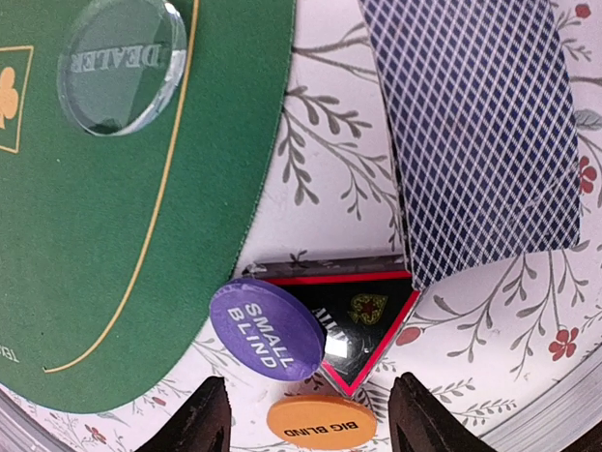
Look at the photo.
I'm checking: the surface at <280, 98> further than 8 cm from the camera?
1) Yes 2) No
1
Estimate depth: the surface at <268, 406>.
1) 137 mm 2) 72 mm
1
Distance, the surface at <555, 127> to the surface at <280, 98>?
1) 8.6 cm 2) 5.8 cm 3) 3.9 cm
1
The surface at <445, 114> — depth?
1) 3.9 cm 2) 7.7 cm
2
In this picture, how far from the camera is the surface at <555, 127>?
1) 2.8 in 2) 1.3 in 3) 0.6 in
1
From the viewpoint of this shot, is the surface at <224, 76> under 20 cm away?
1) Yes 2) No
1
